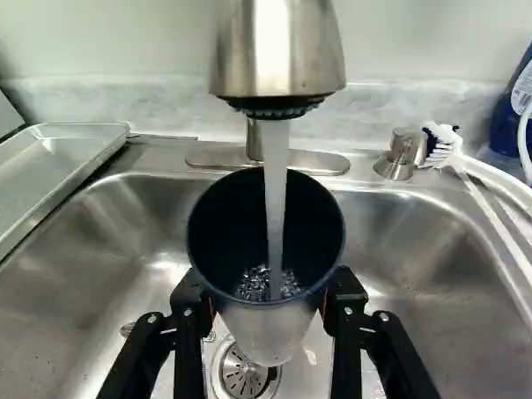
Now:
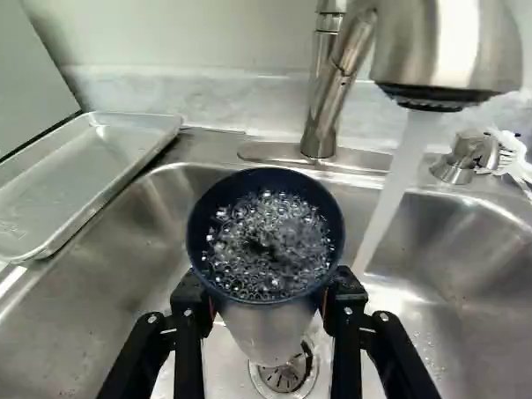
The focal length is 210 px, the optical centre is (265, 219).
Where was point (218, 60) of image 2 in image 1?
[162, 66]
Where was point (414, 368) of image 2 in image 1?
on the gripper
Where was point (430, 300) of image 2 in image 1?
[388, 293]
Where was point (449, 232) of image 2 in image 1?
[396, 226]
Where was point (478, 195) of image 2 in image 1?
[418, 189]
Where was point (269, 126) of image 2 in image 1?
[221, 130]
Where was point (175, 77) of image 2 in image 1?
[119, 84]
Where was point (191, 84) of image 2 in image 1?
[136, 92]
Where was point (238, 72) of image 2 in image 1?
[182, 78]
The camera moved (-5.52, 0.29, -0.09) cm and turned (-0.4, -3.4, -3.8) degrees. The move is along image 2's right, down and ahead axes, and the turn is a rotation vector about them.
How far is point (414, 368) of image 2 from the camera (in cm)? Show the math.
In image 1: it moves with the camera, so can't triangulate
Estimated depth ~ 9.1 cm
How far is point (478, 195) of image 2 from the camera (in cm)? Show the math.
In image 1: (418, 189)
Lens distortion: too large to triangulate
Estimated depth ~ 27.3 cm
